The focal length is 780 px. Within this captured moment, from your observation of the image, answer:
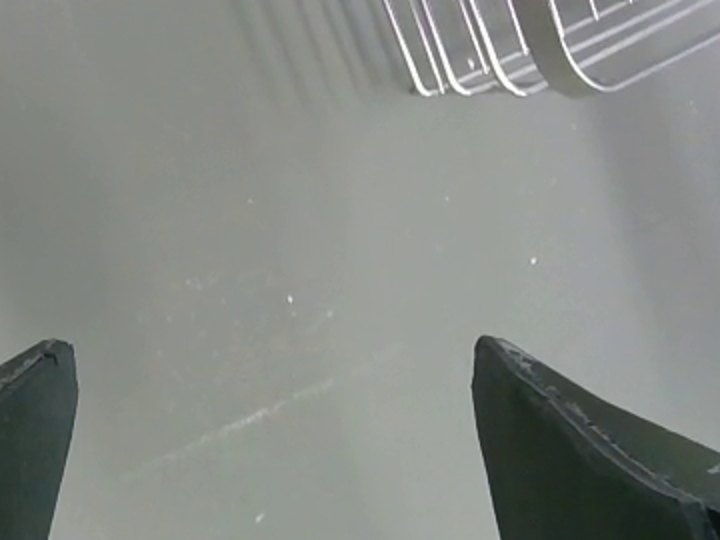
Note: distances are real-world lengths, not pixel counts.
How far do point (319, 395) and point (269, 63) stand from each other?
145 millimetres

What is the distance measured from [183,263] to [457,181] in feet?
0.493

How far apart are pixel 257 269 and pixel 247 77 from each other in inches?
3.16

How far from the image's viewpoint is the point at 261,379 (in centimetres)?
32.6

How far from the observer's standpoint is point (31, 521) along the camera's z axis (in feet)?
0.388

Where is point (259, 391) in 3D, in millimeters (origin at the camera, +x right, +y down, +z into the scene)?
(-43, 51, 325)

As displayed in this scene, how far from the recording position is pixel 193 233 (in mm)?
308

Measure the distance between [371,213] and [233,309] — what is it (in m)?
0.082

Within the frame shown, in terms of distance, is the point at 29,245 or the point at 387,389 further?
the point at 387,389

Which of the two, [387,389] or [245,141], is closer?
[245,141]

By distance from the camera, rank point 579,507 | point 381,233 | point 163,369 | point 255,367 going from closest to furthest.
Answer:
1. point 579,507
2. point 163,369
3. point 255,367
4. point 381,233

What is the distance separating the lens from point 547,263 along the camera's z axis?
427 millimetres

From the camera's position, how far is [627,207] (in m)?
0.465

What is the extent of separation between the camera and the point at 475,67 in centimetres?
39.9

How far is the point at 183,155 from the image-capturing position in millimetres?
306

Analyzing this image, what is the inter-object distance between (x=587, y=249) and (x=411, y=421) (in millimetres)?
149

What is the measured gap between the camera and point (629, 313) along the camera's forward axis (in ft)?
1.529

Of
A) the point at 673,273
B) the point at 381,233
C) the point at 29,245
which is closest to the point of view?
the point at 29,245

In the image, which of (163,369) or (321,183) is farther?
(321,183)

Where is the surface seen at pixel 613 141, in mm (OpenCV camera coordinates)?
(141, -73, 458)

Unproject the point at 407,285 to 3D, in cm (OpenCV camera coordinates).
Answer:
(2.1, 0.7, 37.2)

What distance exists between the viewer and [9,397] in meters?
0.109
